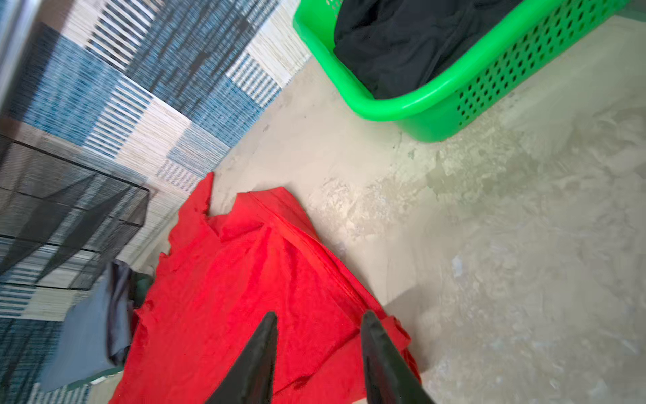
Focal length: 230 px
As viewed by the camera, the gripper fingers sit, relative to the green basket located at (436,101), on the left.
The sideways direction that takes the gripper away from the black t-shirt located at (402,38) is left.
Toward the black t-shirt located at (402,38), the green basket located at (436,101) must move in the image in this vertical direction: up.
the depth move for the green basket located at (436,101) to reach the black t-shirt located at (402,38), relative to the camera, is farther
